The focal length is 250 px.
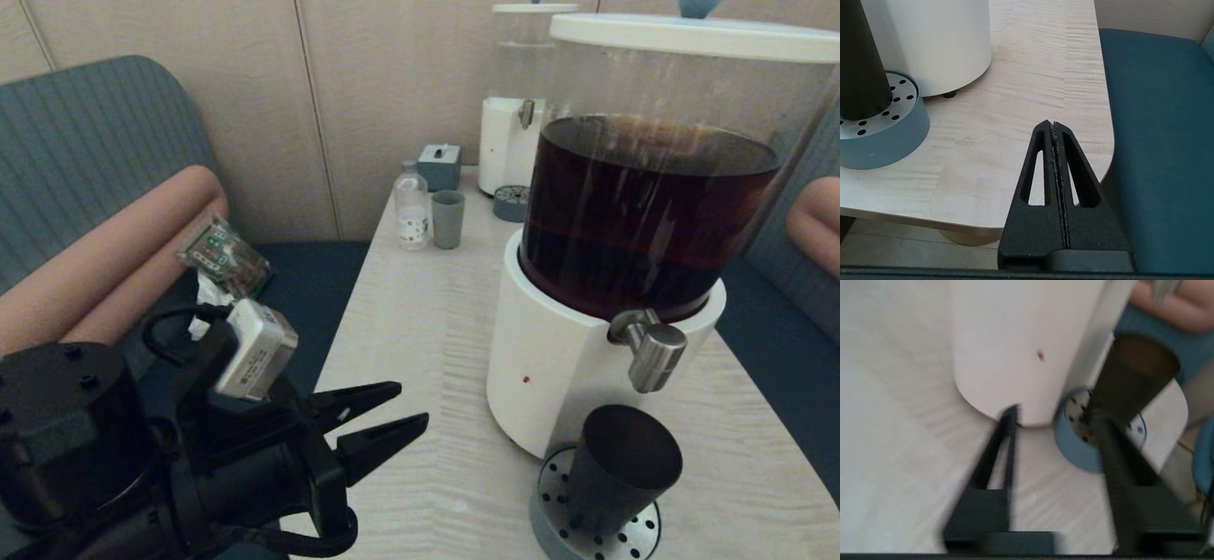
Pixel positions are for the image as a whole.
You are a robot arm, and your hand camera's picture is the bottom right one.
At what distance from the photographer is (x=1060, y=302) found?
234 mm

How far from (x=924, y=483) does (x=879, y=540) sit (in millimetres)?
72

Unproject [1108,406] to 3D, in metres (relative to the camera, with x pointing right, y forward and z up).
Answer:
(0.094, 0.294, 0.015)

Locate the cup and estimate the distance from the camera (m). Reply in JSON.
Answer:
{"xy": [1134, 381], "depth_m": 0.254}

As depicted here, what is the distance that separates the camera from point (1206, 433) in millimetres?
993

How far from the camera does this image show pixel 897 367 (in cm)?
43.1

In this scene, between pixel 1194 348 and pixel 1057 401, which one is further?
pixel 1194 348

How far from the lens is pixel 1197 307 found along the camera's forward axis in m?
1.02

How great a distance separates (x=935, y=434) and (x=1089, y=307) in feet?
0.83

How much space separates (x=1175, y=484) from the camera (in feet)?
3.94

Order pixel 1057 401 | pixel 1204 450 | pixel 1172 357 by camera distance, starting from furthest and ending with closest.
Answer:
pixel 1204 450, pixel 1057 401, pixel 1172 357

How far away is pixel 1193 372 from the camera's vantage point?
121.6 centimetres

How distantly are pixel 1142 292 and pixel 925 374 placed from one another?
3.487 feet

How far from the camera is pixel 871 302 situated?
53.8 centimetres

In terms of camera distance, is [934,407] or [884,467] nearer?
[884,467]

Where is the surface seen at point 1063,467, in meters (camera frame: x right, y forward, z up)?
(0.051, 0.352, -0.066)

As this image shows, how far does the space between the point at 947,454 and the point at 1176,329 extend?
1207 millimetres

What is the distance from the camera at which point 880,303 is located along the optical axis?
53.9 centimetres
